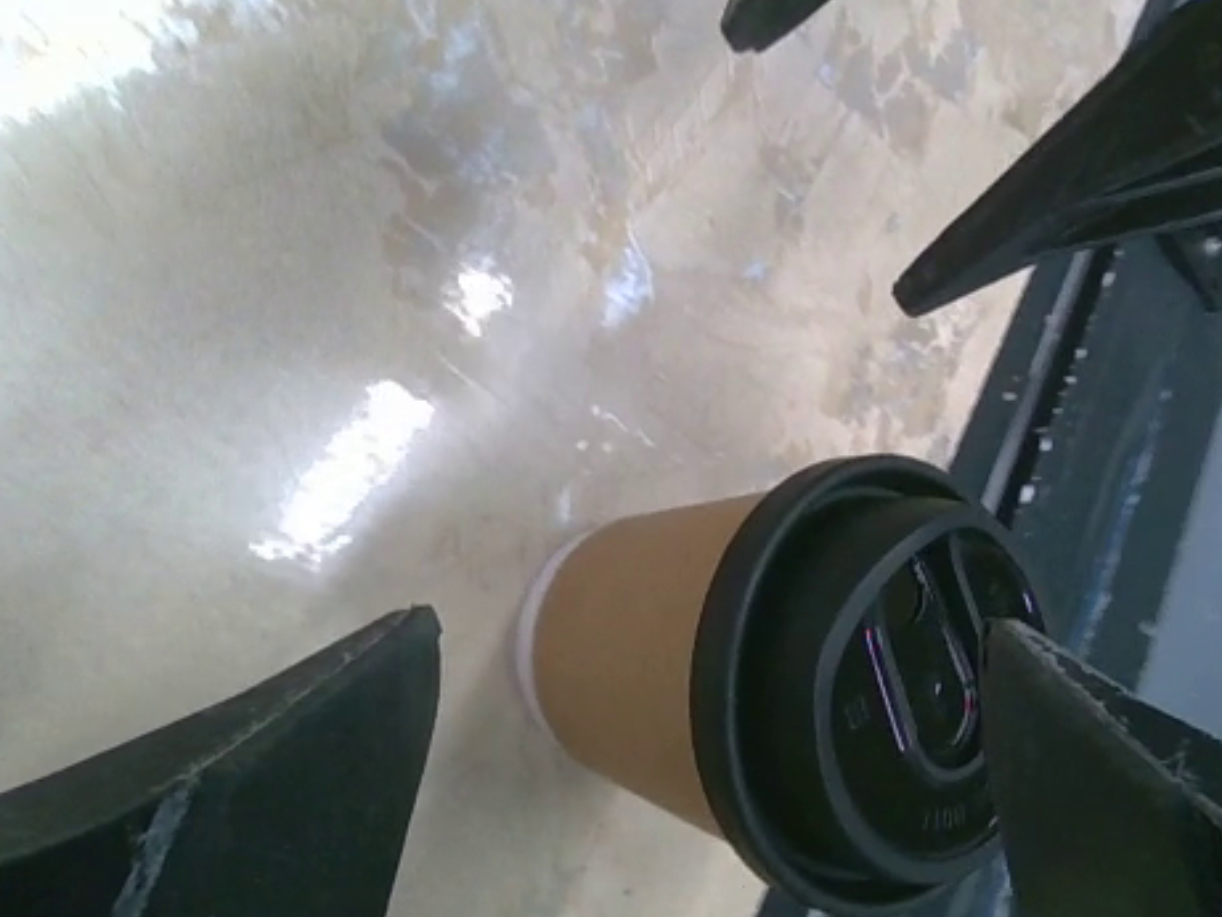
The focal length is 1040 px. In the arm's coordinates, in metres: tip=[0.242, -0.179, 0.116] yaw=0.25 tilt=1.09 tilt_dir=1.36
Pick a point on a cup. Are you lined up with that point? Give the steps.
Cup: at (759, 661)
Where the gripper would land if lowered straight down: (397, 609)
Gap right in the image ≈ 0.025 m
Gap up in the image ≈ -0.006 m
Image right, in the arm's axes = (cos(yaw), sin(yaw)) = (cos(0.25), sin(0.25)) = (0.969, 0.247)
Image up, in the arm's axes = (-sin(yaw), cos(yaw)) = (-0.247, 0.969)
Move = gap right × image right + gap up × image up = 0.025 × (0.969, 0.247) + (-0.006) × (-0.247, 0.969) = (0.026, 0.000) m
New position = tip + move = (0.242, -0.179) + (0.026, 0.000) = (0.268, -0.179) m
Distance to move = √(0.026² + 0.000²) = 0.026 m
Lined up (within 0.02 m)? 0.026 ≥ 0.02, so no
